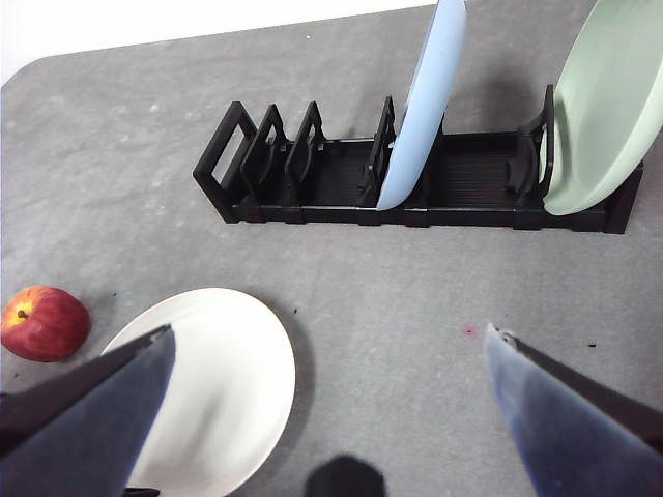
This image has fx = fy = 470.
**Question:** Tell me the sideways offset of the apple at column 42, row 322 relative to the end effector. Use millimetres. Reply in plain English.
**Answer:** The left-right offset of the apple at column 42, row 322 with respect to the end effector is 272mm to the left.

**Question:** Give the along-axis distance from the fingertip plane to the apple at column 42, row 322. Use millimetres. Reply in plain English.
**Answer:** The forward offset of the apple at column 42, row 322 from the gripper's fingertips along the approach axis is 263mm.

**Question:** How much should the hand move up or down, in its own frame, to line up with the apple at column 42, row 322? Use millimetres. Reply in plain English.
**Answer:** The gripper's vertical error to the apple at column 42, row 322, expressed in its own frame, is 149mm down.

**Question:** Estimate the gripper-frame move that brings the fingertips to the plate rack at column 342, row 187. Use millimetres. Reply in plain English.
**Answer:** The TCP reaches the plate rack at column 342, row 187 after a tool-frame translation of 4mm to the right, 52mm down and 382mm forward.

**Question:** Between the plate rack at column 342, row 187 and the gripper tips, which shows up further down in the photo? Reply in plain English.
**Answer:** The gripper tips are further down in the photo.

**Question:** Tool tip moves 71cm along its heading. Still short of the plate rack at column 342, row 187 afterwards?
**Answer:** No

